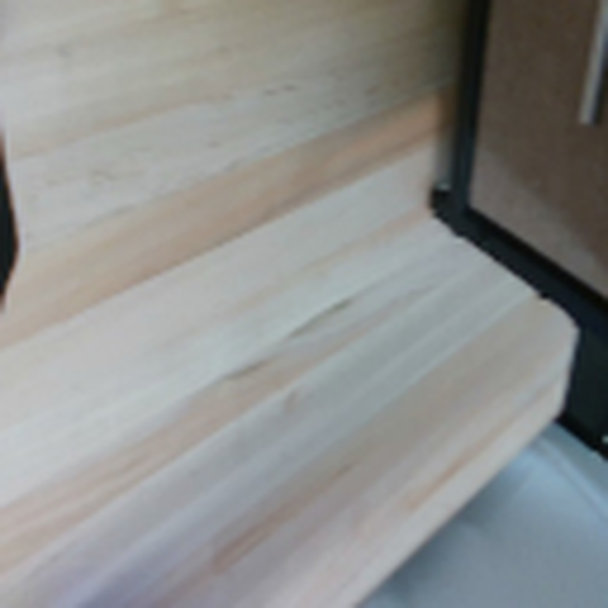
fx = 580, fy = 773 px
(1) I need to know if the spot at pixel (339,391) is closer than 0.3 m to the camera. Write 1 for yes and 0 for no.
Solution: 0
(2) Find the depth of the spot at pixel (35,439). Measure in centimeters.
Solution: I'd estimate 33.7 cm.
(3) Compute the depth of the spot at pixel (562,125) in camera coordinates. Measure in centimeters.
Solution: It's 40.0 cm away.
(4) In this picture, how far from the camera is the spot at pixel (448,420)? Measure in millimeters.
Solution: 634 mm.
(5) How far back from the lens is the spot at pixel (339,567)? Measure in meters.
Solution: 0.588 m.
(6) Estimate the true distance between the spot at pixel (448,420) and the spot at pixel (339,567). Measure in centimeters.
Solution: Approximately 16.5 cm.
